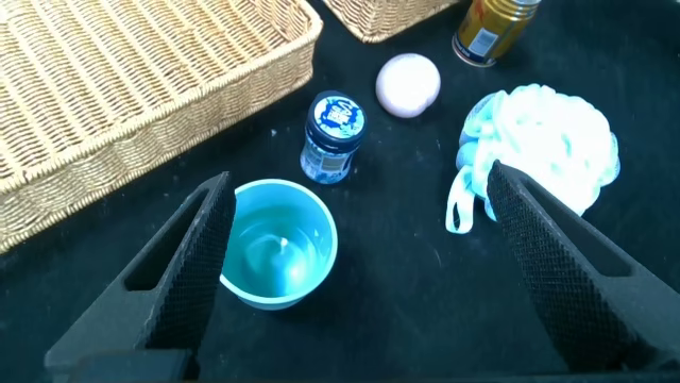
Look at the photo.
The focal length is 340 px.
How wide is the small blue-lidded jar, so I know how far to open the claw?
It's about 4.4 cm across.
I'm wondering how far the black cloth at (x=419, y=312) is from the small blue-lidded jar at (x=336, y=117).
The distance is about 18.1 cm.
